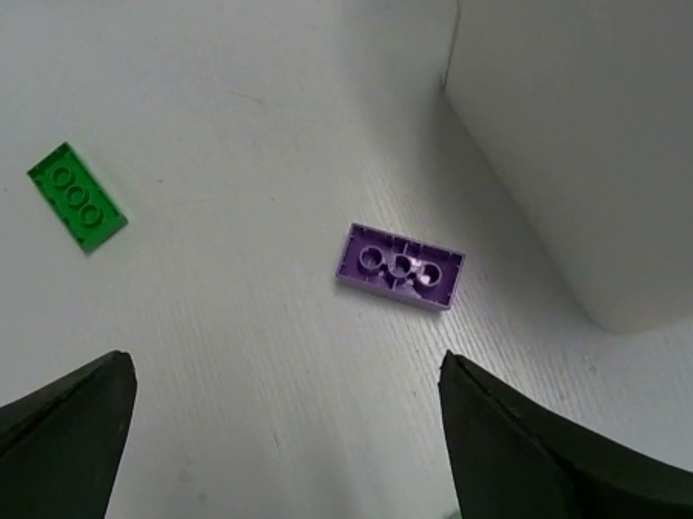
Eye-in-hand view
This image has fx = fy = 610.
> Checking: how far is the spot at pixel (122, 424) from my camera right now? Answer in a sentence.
From where the picture was taken, the spot at pixel (122, 424) is about 13.5cm away.
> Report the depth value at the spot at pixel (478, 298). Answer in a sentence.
Along the camera's viewing axis, the spot at pixel (478, 298) is 34.4cm out.
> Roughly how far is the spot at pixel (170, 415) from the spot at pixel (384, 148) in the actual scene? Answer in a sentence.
The estimated distance from the spot at pixel (384, 148) to the spot at pixel (170, 415) is 20.0cm.
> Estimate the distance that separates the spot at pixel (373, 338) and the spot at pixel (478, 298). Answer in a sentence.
The spot at pixel (478, 298) lies at a distance from the spot at pixel (373, 338) of about 6.3cm.
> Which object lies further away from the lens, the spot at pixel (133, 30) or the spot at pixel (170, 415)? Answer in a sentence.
Of the spot at pixel (133, 30) and the spot at pixel (170, 415), the one with the larger depth is the spot at pixel (133, 30).
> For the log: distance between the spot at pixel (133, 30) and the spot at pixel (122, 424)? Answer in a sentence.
A straight line from the spot at pixel (133, 30) to the spot at pixel (122, 424) would be 33.4cm long.
